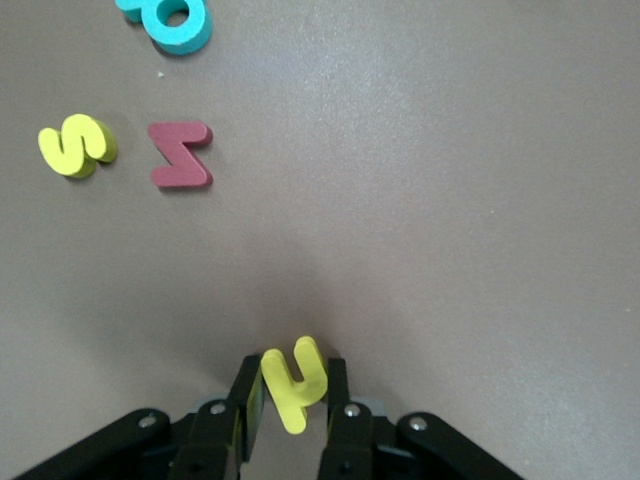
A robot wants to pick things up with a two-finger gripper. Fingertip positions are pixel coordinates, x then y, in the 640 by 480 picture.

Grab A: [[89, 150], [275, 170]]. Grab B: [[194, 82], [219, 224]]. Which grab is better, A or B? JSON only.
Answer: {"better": "B", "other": "blocked"}

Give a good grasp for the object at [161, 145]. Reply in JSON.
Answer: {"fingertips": [[124, 199], [250, 114]]}

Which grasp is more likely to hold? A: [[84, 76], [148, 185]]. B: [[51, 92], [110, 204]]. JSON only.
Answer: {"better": "B", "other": "slips"}

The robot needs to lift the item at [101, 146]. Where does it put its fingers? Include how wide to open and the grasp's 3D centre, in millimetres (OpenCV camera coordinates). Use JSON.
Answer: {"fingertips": [[57, 99], [109, 195]], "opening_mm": 41, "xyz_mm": [-93, -36, 149]}

